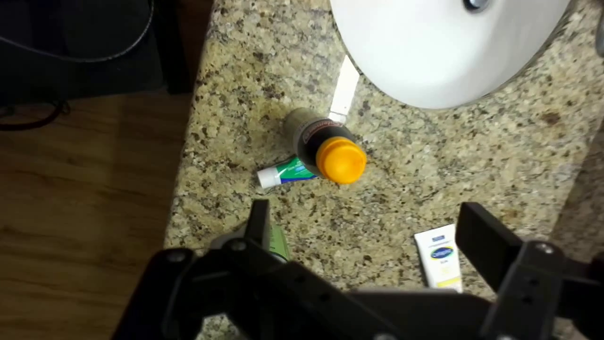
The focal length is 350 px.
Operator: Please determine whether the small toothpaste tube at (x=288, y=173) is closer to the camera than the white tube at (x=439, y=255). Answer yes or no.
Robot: yes
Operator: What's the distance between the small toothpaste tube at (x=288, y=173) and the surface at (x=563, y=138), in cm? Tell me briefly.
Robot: The distance is about 39.6 cm.
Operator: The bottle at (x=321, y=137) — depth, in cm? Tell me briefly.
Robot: That's 27.8 cm.
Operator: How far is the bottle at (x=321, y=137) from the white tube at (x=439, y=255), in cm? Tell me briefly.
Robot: 32.9 cm
